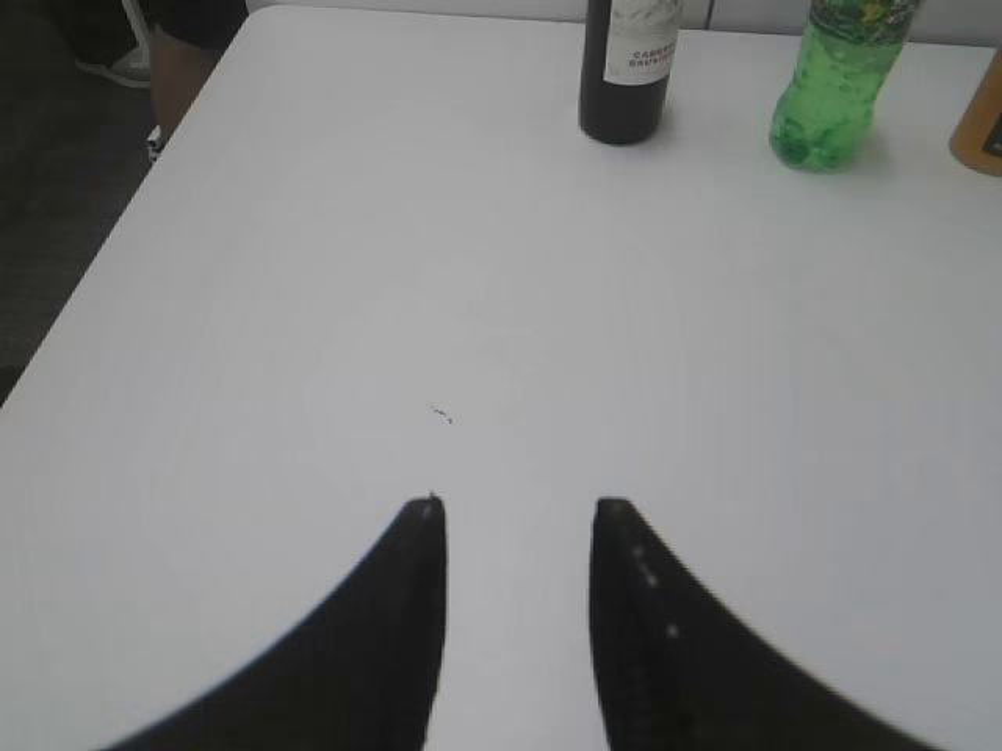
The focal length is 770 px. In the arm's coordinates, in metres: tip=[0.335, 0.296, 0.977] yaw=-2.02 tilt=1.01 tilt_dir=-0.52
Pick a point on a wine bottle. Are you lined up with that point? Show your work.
Wine bottle: at (630, 71)
Where the gripper would land if it went straight down: below the image
Gap right in the image ~ 0.090 m
Gap up in the image ~ 0.376 m
Image right, in the arm's axes = (cos(yaw), sin(yaw)) = (cos(-2.02), sin(-2.02)) = (-0.434, -0.901)
Image up, in the arm's axes = (-sin(yaw), cos(yaw)) = (0.901, -0.434)
Move = gap right * image right + gap up * image up = 0.090 * (-0.434, -0.901) + 0.376 * (0.901, -0.434) = (0.300, -0.244) m
Target = tip + move = (0.335, 0.296) + (0.300, -0.244) = (0.635, 0.052) m
Length of the move = sqrt(0.300**2 + (-0.244)**2) = 0.387 m
Lined up (within 0.02 m)? 0.387 >= 0.02, so no
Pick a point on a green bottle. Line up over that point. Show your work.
Green bottle: at (833, 86)
Where the gripper would land if it went straight down: below the image
Gap right in the image ~ 0.207 m
Gap up in the image ~ 0.358 m
Image right, in the arm's axes = (cos(yaw), sin(yaw)) = (cos(-2.02), sin(-2.02)) = (-0.434, -0.901)
Image up, in the arm's axes = (-sin(yaw), cos(yaw)) = (0.901, -0.434)
Move = gap right * image right + gap up * image up = 0.207 * (-0.434, -0.901) + 0.358 * (0.901, -0.434) = (0.233, -0.342) m
Target = tip + move = (0.335, 0.296) + (0.233, -0.342) = (0.568, -0.046) m
Length of the move = sqrt(0.233**2 + (-0.342)**2) = 0.414 m
Already lined up (within 0.02 m)? 0.414 >= 0.02, so no
